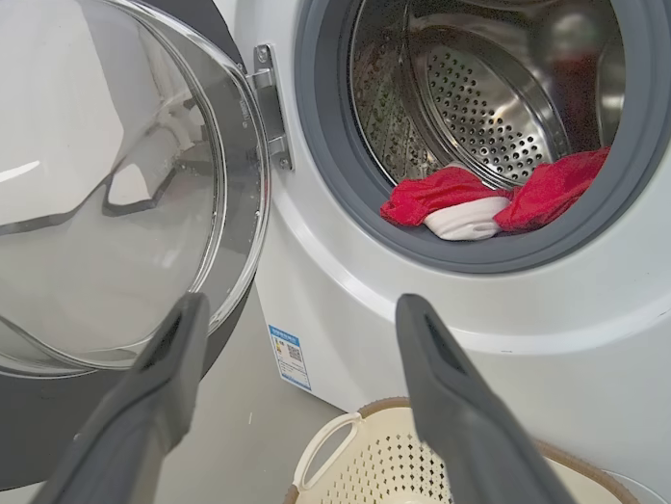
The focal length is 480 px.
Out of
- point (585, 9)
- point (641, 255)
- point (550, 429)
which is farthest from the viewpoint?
point (585, 9)

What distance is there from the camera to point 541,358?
1.491 feet

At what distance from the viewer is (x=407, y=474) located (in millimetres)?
585

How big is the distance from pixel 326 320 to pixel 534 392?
260mm

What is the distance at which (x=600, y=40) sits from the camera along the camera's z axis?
2.086ft

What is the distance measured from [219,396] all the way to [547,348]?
1.782 feet

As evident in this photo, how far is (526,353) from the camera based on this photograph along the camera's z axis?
18.27 inches

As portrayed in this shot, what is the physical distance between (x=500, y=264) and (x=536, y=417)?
15.6 cm

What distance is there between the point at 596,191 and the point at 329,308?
34.1 cm

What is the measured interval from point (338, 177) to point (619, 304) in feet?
0.94

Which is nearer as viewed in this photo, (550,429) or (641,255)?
(641,255)

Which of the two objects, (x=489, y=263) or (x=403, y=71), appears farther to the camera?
(x=403, y=71)

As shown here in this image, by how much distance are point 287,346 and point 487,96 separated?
48.5 centimetres

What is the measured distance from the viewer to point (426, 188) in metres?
0.54

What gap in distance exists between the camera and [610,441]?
0.45 meters

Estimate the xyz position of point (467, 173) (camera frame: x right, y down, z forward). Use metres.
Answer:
(0.151, -0.091, 0.561)

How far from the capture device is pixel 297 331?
0.69 m

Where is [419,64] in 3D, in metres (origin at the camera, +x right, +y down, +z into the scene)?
(0.125, -0.284, 0.716)

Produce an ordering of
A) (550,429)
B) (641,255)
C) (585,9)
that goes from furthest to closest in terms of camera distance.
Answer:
1. (585,9)
2. (550,429)
3. (641,255)

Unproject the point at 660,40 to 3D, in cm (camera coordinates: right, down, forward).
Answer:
(20.2, -13.2, 30.3)

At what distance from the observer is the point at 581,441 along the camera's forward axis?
1.528 feet

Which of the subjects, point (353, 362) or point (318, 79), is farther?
point (353, 362)

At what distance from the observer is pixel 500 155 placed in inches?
29.58
